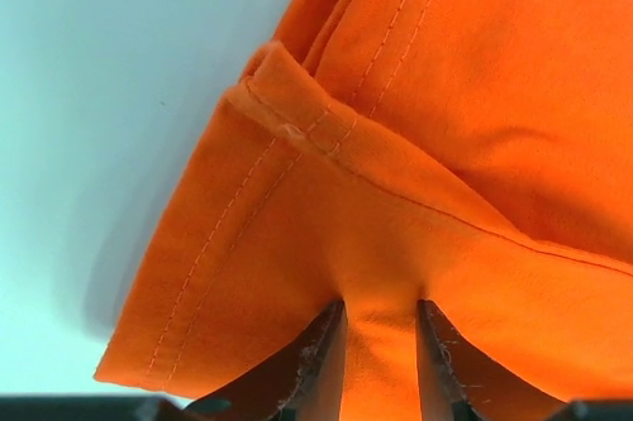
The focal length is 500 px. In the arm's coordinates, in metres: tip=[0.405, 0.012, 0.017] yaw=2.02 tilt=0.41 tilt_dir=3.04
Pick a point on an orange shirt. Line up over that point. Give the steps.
Orange shirt: pixel (520, 137)
Going straight down, the gripper lands at: (375, 310)
Gap right in the image ~ 0.040 m
Gap up in the image ~ 0.051 m
Image right, in the arm's axes = (cos(yaw), sin(yaw)) = (cos(2.02), sin(2.02)) = (-0.434, 0.901)
Image up, in the arm's axes = (-sin(yaw), cos(yaw)) = (-0.901, -0.434)
Move = gap right * image right + gap up * image up = 0.040 * (-0.434, 0.901) + 0.051 * (-0.901, -0.434) = (-0.063, 0.014) m
Goal = tip + move = (0.405, 0.012) + (-0.063, 0.014) = (0.342, 0.026) m
Length of the move = sqrt((-0.063)**2 + 0.014**2) = 0.065 m
Lined up before moving (within 0.02 m)? 0.065 >= 0.02, so no
